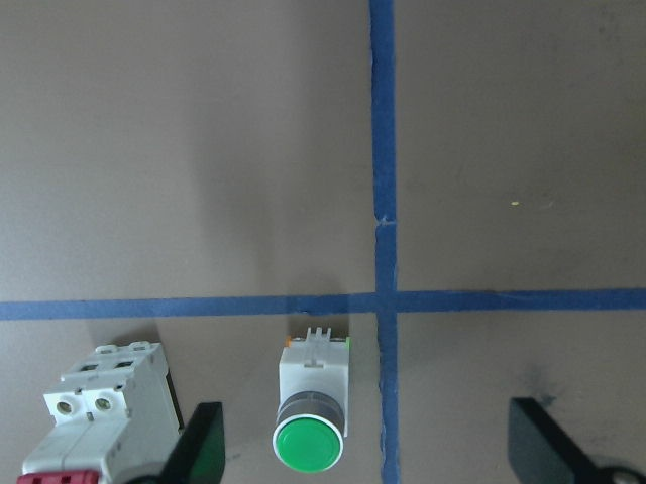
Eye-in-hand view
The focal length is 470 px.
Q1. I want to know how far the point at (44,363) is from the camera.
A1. roughly 24.3 cm

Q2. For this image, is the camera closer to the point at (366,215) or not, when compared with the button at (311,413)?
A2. no

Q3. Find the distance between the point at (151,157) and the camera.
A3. roughly 20.9 cm

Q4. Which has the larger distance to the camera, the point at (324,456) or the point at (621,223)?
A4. the point at (621,223)

